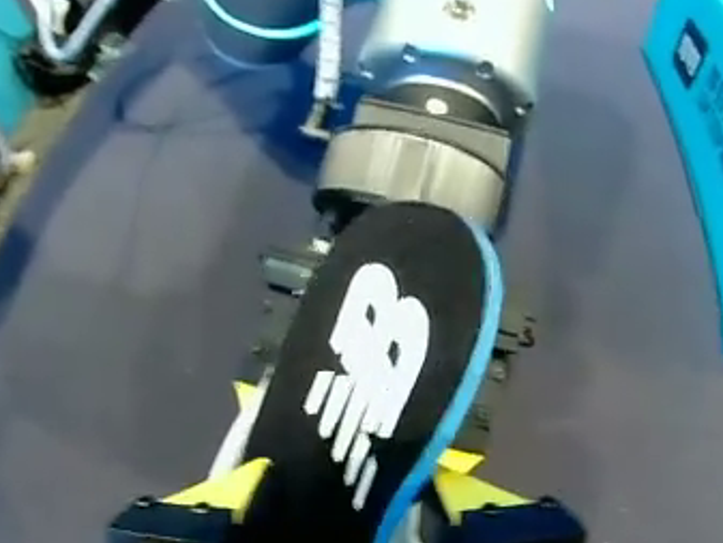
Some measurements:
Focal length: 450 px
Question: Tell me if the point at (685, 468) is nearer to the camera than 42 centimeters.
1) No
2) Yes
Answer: 2)

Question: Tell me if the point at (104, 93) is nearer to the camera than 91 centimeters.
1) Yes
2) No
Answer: 1)

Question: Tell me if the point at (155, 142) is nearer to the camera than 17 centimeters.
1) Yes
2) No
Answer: 2)

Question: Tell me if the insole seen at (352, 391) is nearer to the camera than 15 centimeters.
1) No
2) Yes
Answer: 2)

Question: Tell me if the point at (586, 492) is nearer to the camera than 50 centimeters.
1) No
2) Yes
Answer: 2)

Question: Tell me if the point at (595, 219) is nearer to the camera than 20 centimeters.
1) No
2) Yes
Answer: 1)

